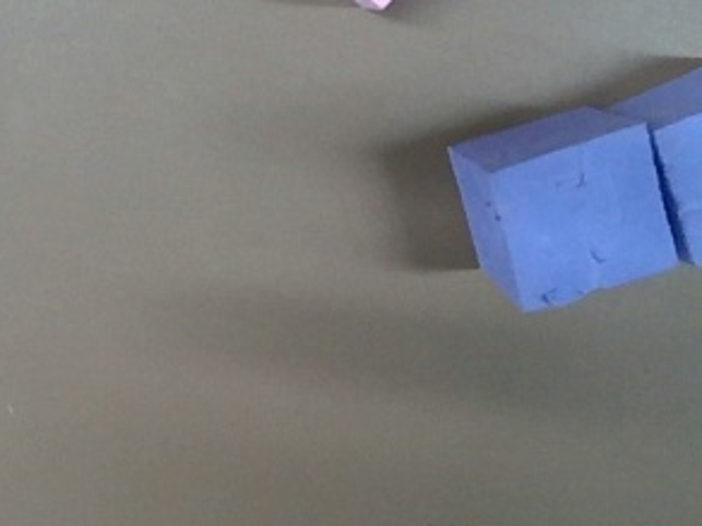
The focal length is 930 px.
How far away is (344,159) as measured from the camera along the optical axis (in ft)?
1.351

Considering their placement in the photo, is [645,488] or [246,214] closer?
[246,214]

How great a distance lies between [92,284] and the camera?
0.412 m

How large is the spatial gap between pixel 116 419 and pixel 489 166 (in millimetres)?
206

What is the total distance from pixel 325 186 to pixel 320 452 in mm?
129

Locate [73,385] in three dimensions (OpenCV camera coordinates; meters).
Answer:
(-0.129, 0.057, 0.424)

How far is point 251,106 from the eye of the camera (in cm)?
40.0

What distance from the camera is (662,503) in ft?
1.576

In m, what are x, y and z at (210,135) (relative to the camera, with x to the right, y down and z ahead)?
(-0.062, -0.056, 0.401)

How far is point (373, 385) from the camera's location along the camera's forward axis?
17.46 inches

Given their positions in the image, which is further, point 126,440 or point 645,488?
point 645,488

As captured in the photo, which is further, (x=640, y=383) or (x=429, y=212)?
(x=640, y=383)

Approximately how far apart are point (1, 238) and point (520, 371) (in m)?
0.246

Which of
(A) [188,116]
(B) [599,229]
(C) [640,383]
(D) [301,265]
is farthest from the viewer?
(C) [640,383]

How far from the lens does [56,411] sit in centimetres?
42.7

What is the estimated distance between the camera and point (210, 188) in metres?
0.407

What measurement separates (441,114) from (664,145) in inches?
3.63

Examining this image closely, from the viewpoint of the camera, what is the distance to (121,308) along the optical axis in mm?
417

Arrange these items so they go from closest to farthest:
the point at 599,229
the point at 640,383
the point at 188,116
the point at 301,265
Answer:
the point at 599,229, the point at 188,116, the point at 301,265, the point at 640,383

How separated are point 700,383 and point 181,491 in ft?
0.818

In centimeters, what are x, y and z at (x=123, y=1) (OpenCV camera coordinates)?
(-9.6, -11.1, 38.0)

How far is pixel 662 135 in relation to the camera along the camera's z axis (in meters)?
0.366

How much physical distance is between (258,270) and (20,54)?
14.1cm
